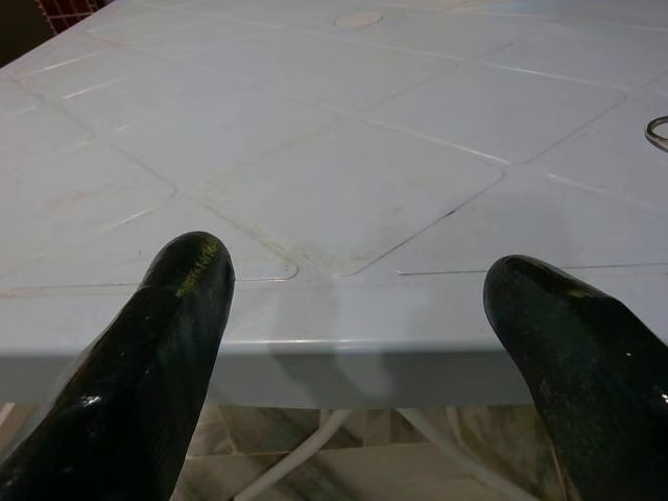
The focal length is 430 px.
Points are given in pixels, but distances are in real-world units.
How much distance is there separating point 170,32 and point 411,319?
1.491ft

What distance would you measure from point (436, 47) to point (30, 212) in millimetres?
292

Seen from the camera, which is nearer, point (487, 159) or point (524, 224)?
point (524, 224)

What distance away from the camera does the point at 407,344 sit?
13.3 centimetres

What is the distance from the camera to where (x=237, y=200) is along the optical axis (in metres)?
0.204

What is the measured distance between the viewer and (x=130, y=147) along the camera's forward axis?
261mm

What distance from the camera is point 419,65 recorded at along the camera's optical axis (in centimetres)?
30.4

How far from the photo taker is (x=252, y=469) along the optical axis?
81.2 cm

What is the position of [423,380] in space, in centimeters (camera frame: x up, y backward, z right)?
(-4.3, -14.0, 2.8)

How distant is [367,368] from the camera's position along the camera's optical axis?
13.9 centimetres

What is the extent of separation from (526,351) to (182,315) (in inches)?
2.66

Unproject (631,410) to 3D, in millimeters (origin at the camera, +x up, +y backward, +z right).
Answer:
(-23, -60, 42)

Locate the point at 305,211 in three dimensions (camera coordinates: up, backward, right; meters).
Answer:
(0.018, -0.192, -0.014)

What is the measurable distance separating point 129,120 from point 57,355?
0.645 ft

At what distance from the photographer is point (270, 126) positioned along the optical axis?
0.257 m

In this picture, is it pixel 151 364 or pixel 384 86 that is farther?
pixel 384 86

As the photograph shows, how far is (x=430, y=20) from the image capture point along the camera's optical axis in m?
0.378

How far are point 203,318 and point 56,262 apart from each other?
14.6 cm

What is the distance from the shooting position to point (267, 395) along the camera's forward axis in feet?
0.505

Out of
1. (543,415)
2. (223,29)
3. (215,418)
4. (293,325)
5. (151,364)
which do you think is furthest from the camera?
(215,418)

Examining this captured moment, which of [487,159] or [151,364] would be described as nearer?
[151,364]

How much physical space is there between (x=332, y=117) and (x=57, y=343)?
183mm

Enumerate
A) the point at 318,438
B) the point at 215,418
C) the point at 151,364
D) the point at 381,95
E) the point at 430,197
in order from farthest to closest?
1. the point at 215,418
2. the point at 318,438
3. the point at 381,95
4. the point at 430,197
5. the point at 151,364
